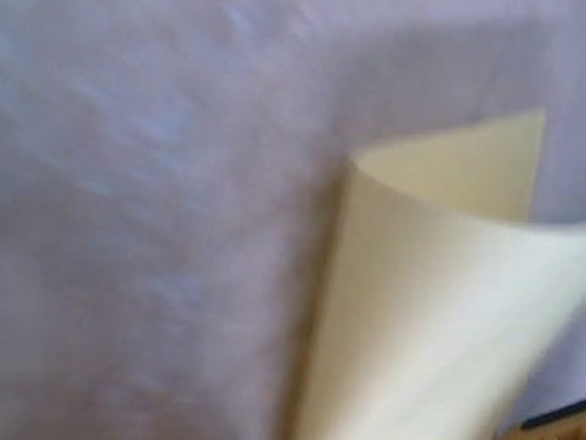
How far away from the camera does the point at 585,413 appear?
0.625 feet

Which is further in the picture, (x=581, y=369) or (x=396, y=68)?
(x=581, y=369)

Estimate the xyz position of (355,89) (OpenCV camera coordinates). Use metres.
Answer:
(0.009, -0.018, 0.095)

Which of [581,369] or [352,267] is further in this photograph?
[581,369]

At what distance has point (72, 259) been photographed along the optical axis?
0.062 metres

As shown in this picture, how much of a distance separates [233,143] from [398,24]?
38 millimetres

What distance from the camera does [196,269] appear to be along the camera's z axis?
76 mm

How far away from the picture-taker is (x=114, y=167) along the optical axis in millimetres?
64

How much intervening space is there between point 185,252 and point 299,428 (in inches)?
1.62

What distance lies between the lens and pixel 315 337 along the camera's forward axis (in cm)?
10.0

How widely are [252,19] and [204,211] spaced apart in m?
0.022

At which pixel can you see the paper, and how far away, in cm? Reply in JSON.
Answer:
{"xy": [437, 330], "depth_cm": 10.7}

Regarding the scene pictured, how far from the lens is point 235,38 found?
2.89 inches

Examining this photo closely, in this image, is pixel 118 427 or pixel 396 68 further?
pixel 396 68

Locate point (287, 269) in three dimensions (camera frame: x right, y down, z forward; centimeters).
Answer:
(-0.1, 0.7, 9.1)

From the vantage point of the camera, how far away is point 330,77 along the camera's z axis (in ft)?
0.292

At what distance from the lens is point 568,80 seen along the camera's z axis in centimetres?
16.9

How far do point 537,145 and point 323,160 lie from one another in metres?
0.088
